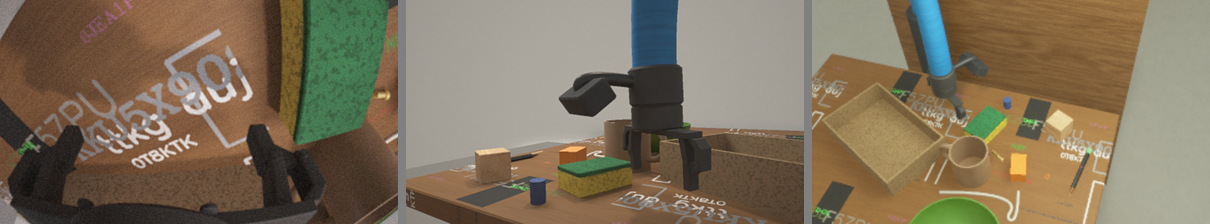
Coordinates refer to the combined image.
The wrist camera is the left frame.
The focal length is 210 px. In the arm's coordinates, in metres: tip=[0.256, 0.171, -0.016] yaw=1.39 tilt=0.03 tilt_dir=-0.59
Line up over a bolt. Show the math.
Bolt: at (381, 94)
Spot straight below the gripper: (165, 100)
Gap right in the picture ≈ 0.181 m
Gap up in the picture ≈ 0.013 m
Picture right, in the arm's axes = (cos(yaw), sin(yaw)) = (cos(1.39), sin(1.39)) = (0.180, 0.984)
Picture up, in the arm's axes = (-sin(yaw), cos(yaw)) = (-0.984, 0.180)
Move = gap right × picture right + gap up × picture up = 0.181 × (0.180, 0.984) + 0.013 × (-0.984, 0.180) = (0.020, 0.180) m
New position = tip + move = (0.256, 0.171) + (0.020, 0.180) = (0.276, 0.351) m
Length of the move = √(0.020² + 0.180²) = 0.181 m
Lined up to begin with (within 0.02 m)? 0.181 ≥ 0.02, so no
